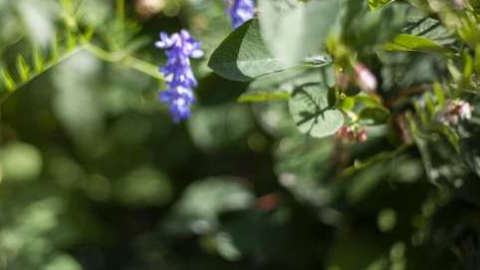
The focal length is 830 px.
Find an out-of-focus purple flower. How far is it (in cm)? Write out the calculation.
Position in the image: (179, 72)
Edges: (177, 123), (181, 29)
Span in pixels = sqrt((181 - 177)^2 + (123 - 29)^2) = 94 px
Actual span: about 4.2 cm
Distance = focal length * actual span / span in pixels = 830 * 4.2 / 94 = 37.1 cm
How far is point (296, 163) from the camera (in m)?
0.467
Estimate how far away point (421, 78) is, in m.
0.421
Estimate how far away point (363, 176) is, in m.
0.459
